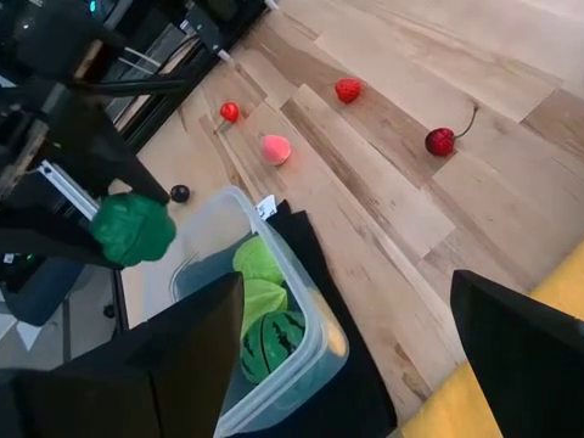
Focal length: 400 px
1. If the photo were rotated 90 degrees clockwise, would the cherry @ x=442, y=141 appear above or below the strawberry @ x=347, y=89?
below
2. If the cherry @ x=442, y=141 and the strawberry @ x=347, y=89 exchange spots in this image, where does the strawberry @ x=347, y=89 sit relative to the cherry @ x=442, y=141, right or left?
right
